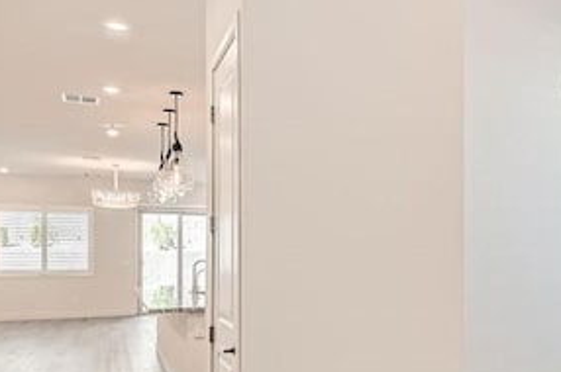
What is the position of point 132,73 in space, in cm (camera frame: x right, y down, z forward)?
(-122, -94, 599)

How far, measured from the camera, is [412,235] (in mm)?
2425

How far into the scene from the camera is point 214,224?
3750mm

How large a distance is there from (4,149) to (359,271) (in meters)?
8.94

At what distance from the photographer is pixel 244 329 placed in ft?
9.16

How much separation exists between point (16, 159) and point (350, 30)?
385 inches

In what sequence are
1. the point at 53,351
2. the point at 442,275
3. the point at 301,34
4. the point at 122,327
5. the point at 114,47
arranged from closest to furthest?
the point at 442,275 → the point at 301,34 → the point at 114,47 → the point at 53,351 → the point at 122,327

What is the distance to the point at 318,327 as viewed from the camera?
8.54 feet

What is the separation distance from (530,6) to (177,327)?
507 cm

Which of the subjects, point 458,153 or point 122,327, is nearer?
point 458,153

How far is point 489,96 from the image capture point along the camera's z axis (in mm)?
2416

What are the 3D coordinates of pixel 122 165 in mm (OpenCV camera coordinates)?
(-2633, -303, 11856)

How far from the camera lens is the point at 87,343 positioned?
9651mm

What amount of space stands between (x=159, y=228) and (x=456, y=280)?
1226 cm

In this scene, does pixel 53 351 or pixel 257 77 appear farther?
pixel 53 351

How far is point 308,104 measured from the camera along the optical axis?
2.72 metres

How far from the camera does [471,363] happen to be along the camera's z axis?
227 cm

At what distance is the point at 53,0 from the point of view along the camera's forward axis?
14.6ft

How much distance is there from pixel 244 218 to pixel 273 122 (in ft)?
1.40

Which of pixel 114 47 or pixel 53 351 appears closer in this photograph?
pixel 114 47

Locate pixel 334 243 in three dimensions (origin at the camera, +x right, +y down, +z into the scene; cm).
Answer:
(23, 24, 260)

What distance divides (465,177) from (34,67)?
15.1ft

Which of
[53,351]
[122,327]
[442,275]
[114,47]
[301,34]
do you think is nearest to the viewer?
[442,275]
